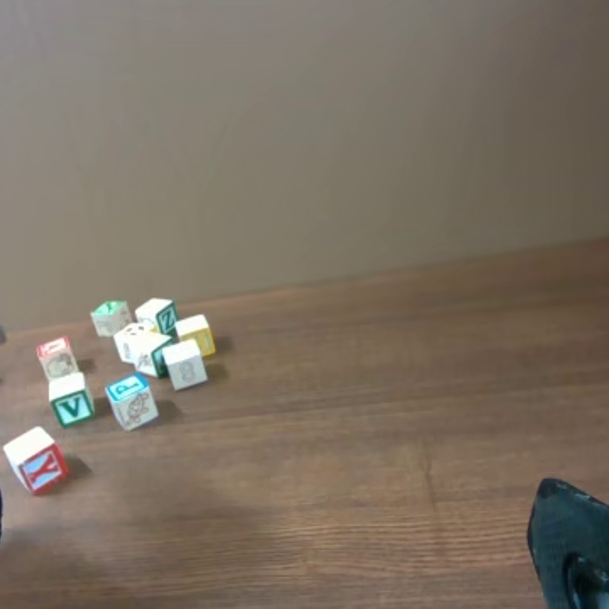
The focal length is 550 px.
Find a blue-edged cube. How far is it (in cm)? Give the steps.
Pixel: (70, 395)
Endpoints: (63, 378), (79, 422)
Apparent size = sqrt((79 - 63)^2 + (422 - 378)^2) = 47 px
Physical size ≈ 4.0 cm
Depth = focal length * physical size / apparent size = 550 * 4.0 / 47 = 46.8 cm
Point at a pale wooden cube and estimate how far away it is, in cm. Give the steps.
Pixel: (31, 450)
Endpoints: (22, 434), (51, 486)
Apparent size = sqrt((51 - 22)^2 + (486 - 434)^2) = 60 px
Physical size ≈ 4.2 cm
Depth = focal length * physical size / apparent size = 550 * 4.2 / 60 = 38.5 cm
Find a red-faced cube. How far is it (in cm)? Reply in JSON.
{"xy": [54, 352], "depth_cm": 52.3}
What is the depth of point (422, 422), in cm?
38.3
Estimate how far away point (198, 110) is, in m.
0.56
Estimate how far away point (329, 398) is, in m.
0.43
